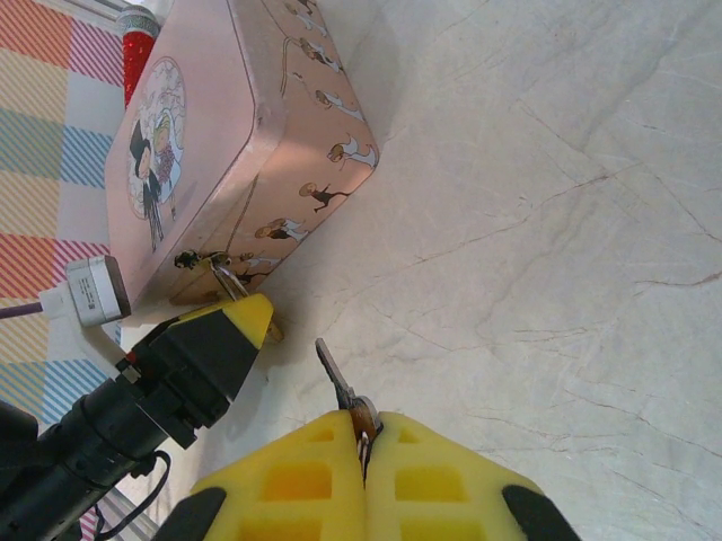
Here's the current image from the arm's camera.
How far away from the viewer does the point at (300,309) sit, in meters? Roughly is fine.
0.32
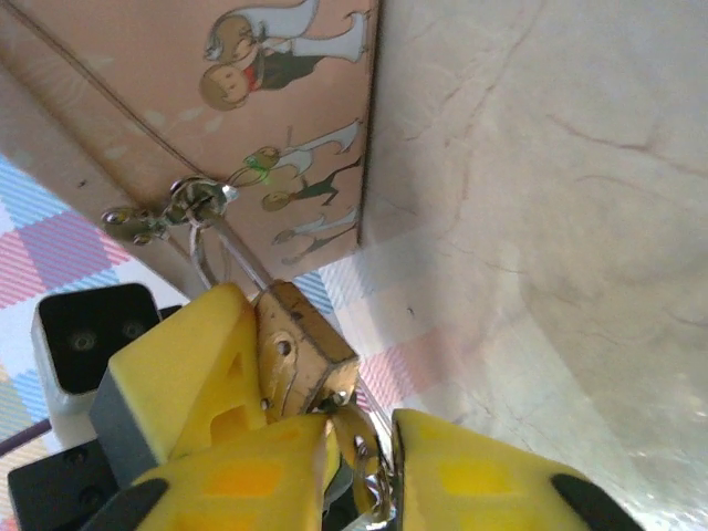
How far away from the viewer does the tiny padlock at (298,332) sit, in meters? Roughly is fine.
0.09
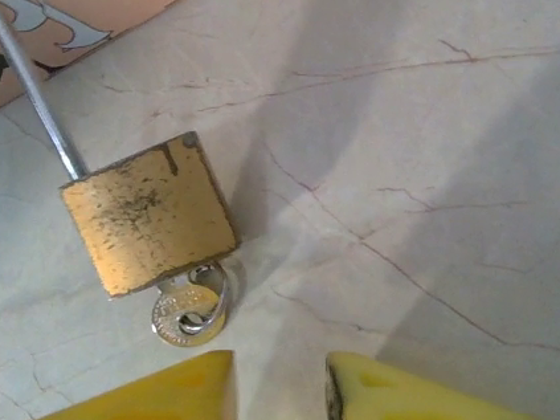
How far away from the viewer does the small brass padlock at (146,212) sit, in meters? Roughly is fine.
0.10
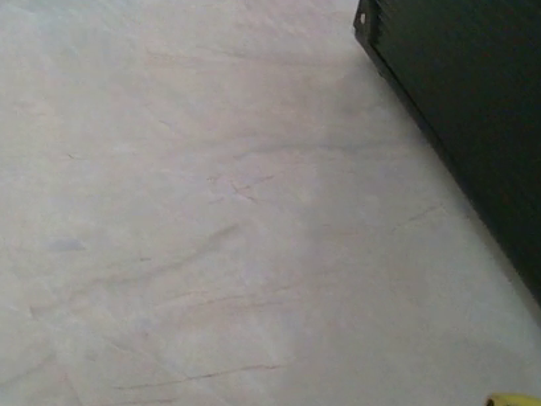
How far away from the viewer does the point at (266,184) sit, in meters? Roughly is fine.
0.26
